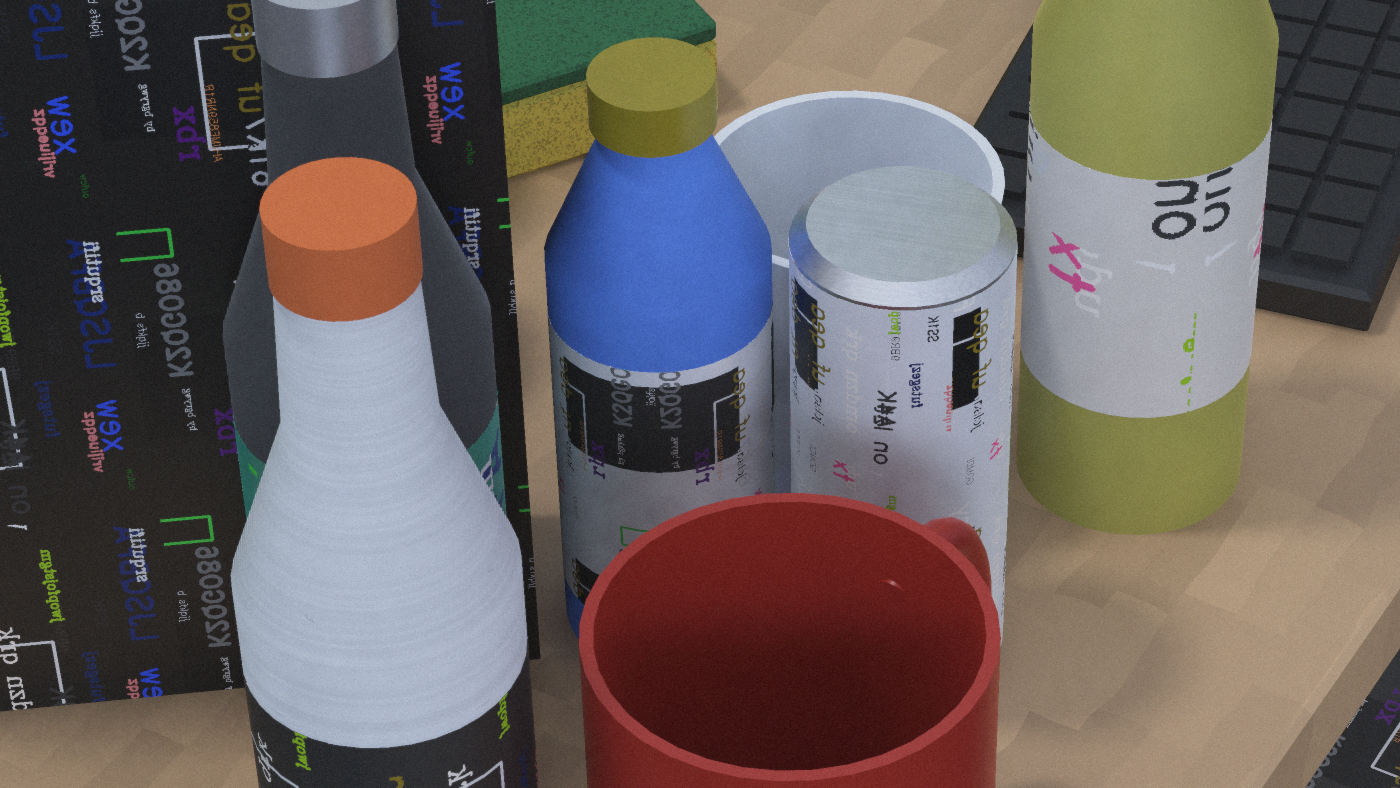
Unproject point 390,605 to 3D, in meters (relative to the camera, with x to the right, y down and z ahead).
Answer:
(-0.062, 0.042, 0.747)

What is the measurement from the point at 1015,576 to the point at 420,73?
0.760 ft

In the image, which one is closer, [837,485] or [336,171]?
[336,171]

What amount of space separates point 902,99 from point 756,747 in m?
0.19

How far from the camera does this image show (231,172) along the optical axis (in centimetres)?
84.5

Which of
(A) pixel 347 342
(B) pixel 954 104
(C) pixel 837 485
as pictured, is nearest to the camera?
(A) pixel 347 342

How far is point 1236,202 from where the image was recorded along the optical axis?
3.029 feet

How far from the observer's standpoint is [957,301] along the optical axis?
852 millimetres

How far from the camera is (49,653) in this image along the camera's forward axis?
36.62 inches

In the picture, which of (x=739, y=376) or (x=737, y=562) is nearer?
(x=737, y=562)

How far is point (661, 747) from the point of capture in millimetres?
768

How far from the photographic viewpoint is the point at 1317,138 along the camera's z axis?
1093 millimetres

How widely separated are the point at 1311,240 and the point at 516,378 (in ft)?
0.89

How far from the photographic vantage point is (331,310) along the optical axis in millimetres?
712

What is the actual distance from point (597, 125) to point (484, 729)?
159mm

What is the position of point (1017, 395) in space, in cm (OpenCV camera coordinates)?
(8.7, 0.0, 102.9)

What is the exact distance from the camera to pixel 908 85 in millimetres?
1145
